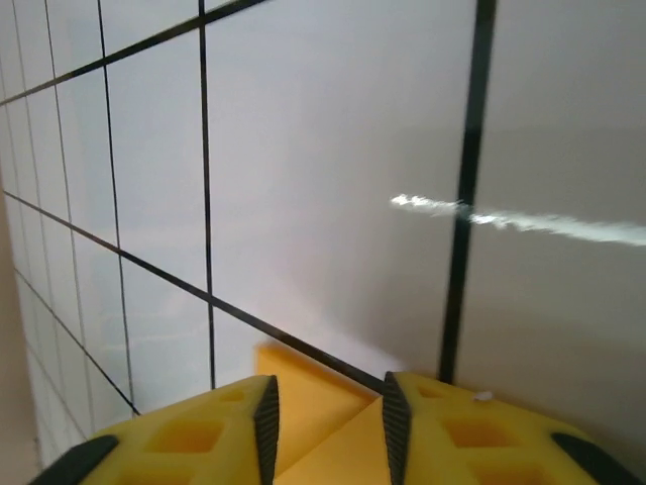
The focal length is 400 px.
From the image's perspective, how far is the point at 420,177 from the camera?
0.084m

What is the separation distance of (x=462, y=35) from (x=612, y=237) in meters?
0.044

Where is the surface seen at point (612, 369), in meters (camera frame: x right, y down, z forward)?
(0.047, 0.020, 0.064)

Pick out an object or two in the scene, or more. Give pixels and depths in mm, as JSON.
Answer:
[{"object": "paper plane", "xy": [304, 369], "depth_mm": 119}]

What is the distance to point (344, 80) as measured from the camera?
0.095 meters

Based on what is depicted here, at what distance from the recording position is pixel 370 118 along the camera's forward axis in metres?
0.091

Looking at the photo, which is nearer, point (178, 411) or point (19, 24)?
point (178, 411)

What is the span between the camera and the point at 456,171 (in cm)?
7.9

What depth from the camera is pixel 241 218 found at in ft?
0.438

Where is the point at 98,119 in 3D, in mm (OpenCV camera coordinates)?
(-125, -71, 220)

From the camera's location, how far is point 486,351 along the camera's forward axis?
79 millimetres

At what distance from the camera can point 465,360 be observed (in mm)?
83

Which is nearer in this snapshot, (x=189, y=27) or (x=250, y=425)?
(x=250, y=425)

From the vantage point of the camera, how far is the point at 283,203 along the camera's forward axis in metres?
0.117

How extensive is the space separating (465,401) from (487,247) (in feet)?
0.096

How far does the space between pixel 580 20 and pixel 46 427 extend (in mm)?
669

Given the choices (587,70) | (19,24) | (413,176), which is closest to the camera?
(587,70)

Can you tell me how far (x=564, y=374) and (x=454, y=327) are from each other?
0.021m
